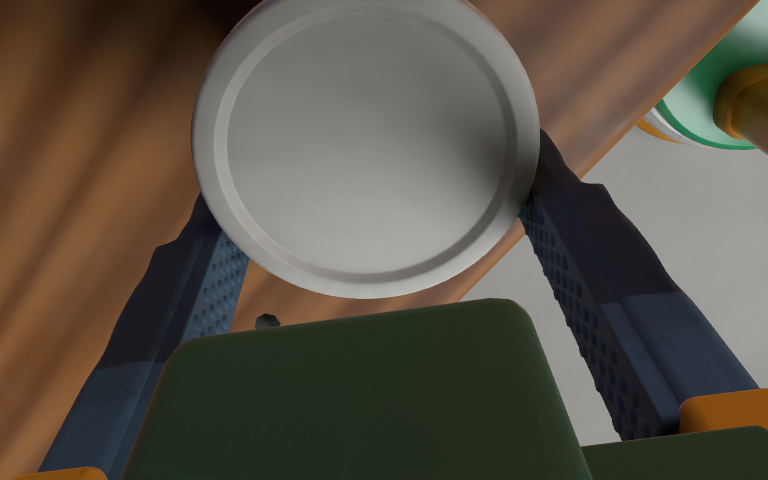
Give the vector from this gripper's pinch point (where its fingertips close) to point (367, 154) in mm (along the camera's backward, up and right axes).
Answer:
(41, 0, -2)

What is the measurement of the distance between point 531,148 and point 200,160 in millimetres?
68

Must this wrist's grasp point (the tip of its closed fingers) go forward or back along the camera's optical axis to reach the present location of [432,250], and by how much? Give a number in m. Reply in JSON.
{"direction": "back", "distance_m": 0.028}

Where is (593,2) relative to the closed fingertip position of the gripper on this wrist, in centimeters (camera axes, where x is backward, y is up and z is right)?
(-1.0, 5.2, 6.4)

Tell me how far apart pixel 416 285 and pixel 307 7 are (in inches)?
2.61

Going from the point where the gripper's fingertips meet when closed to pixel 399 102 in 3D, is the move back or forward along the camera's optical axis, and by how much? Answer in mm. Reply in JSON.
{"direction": "back", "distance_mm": 47}

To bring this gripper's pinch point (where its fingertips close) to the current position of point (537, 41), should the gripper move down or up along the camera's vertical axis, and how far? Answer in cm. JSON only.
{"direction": "up", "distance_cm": 4.2}

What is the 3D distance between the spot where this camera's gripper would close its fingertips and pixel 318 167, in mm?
42

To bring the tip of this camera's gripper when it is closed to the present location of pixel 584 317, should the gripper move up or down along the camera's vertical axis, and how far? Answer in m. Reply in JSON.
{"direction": "down", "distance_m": 0.031}

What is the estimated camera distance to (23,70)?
0.182m

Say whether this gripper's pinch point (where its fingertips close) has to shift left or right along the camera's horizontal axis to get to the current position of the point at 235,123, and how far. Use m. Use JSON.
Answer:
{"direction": "left", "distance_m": 0.028}

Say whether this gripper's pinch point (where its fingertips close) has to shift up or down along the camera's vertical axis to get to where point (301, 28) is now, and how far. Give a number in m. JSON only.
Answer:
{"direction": "up", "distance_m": 0.021}

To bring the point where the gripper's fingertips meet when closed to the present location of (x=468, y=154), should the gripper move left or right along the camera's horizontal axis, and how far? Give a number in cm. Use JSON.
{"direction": "right", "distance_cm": 2.0}

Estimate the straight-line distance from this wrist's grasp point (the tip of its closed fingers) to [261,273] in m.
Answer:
0.078

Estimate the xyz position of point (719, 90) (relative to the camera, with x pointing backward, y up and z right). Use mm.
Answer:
(-804, 199, 447)

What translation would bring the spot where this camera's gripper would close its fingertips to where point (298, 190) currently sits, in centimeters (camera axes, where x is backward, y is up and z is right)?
(3.8, -0.7, -1.6)

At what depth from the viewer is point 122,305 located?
23.0 centimetres

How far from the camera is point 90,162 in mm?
198

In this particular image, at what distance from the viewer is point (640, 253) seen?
4.15 inches

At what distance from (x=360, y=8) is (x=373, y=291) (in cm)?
6.4
